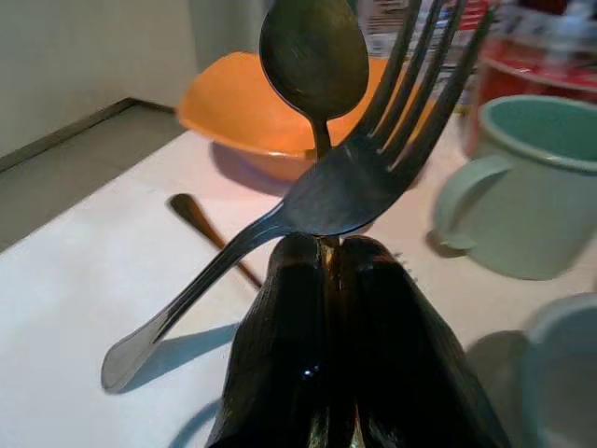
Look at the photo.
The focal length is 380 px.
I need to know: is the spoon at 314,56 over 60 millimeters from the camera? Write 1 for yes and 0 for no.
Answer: 1
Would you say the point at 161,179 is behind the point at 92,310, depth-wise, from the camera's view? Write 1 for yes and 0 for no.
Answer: 1
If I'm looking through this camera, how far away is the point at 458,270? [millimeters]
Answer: 219 millimeters.
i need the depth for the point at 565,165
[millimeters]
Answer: 166 millimeters.
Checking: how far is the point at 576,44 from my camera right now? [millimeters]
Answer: 297 millimeters.
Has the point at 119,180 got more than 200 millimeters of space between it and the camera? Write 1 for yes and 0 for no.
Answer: 1
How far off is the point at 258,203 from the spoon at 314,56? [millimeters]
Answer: 148 millimeters.
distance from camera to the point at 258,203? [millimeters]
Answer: 268 millimeters.
